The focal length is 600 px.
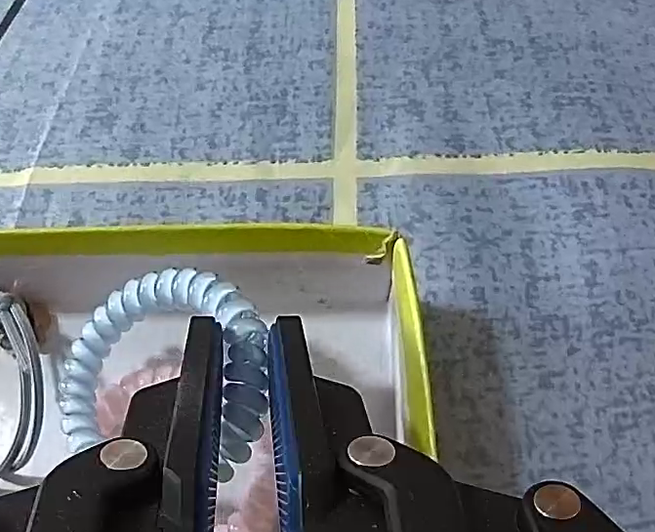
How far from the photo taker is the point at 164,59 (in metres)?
0.20

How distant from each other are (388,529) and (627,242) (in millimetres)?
126

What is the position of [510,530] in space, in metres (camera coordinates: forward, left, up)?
(0.073, -0.025, -0.036)

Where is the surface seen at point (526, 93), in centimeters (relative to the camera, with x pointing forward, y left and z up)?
(18.9, -6.8, 5.6)

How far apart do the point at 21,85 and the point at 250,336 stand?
15.9 cm

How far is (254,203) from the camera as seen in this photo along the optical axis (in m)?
0.17

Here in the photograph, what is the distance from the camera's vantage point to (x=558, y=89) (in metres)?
0.19

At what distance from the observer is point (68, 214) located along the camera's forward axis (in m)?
0.17

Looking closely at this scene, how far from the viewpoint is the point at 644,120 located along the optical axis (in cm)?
18.0

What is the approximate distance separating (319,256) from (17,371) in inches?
3.50

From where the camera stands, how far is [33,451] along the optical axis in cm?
13.6

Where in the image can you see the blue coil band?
(106,341)

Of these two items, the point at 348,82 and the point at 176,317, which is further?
the point at 348,82

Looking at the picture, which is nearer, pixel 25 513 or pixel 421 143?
pixel 25 513

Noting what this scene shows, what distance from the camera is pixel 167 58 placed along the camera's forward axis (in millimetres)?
206

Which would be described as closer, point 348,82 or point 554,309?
point 554,309

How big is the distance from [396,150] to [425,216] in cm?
2.5

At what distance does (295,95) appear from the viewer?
194 millimetres
